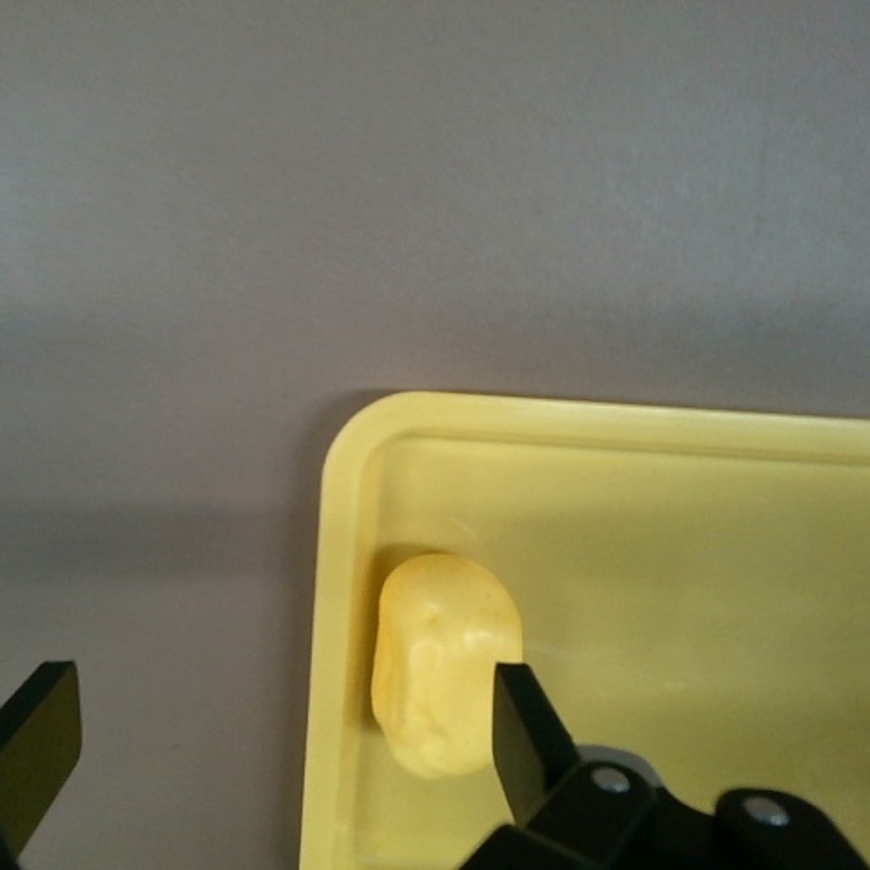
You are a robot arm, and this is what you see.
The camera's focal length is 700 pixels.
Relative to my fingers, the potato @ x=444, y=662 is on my right.
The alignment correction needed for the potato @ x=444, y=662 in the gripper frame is 2.1 inches right and 1.1 inches down.
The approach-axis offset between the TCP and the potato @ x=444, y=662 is 3.8 inches.
